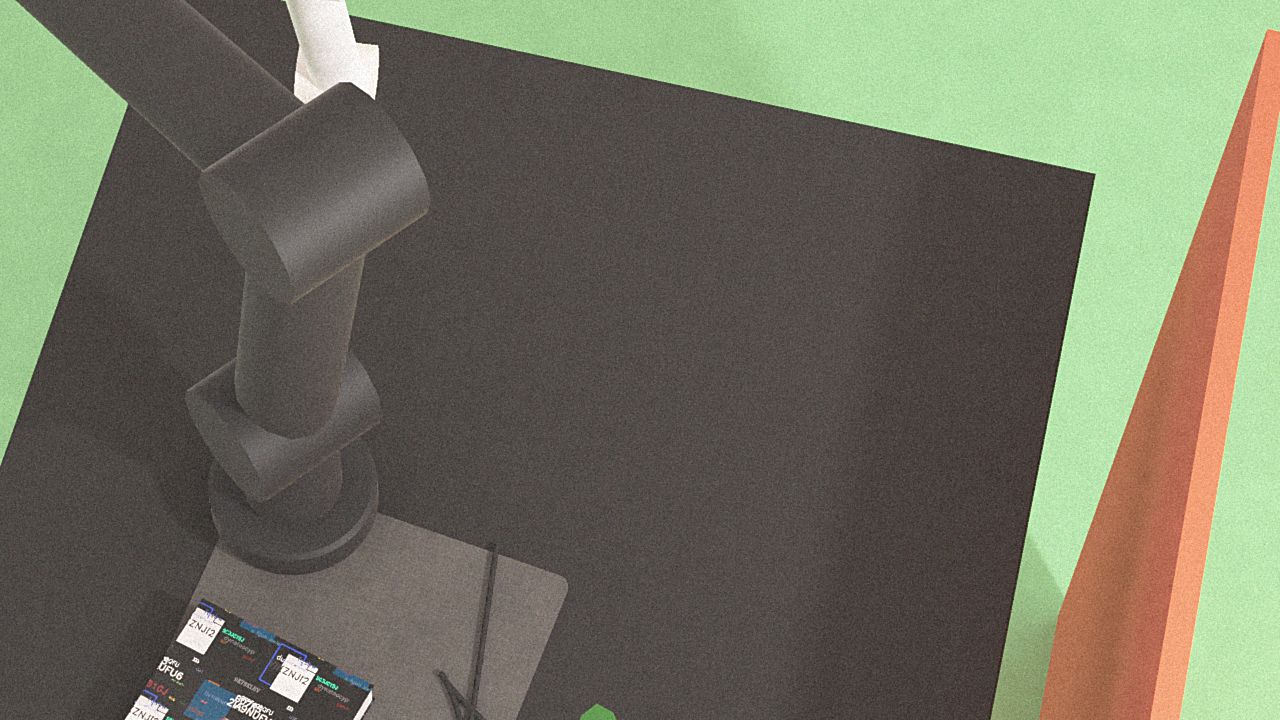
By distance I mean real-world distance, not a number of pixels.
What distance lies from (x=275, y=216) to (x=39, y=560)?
25.74 inches

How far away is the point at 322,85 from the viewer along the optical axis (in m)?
2.68

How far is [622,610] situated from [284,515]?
27.4cm

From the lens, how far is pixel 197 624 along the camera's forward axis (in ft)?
8.74

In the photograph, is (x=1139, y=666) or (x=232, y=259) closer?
(x=1139, y=666)

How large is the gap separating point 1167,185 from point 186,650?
1.67 meters

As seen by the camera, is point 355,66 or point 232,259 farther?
point 232,259

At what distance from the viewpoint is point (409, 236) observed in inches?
112.81

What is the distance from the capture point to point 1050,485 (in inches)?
148.70

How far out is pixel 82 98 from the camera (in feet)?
13.00

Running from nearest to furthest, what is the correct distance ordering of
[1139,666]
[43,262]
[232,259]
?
[1139,666] < [232,259] < [43,262]

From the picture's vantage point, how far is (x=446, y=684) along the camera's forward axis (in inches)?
105.25

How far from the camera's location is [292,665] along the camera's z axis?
2652mm

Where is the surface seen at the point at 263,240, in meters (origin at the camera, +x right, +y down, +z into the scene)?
(-0.236, -0.075, 2.174)

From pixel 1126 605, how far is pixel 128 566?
0.81m

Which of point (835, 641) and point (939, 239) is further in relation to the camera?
point (939, 239)

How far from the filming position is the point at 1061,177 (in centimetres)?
291.6

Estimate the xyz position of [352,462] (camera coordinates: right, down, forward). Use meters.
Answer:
(-0.226, 0.081, 2.726)

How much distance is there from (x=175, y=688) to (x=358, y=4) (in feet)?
5.08

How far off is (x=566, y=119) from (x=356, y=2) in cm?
116.5

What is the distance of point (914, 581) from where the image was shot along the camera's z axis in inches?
107.69

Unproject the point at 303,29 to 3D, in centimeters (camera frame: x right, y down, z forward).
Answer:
(-24.7, -24.2, 254.0)

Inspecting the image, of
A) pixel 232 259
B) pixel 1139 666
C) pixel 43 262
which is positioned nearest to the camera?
pixel 1139 666
